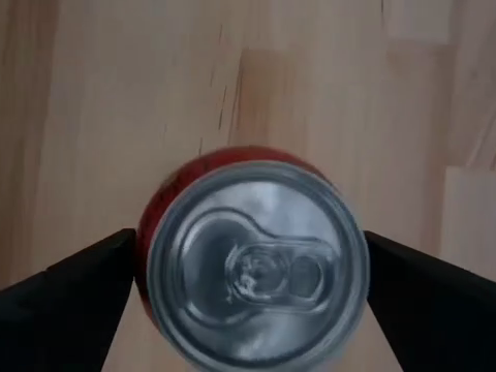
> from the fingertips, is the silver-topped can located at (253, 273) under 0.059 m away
yes
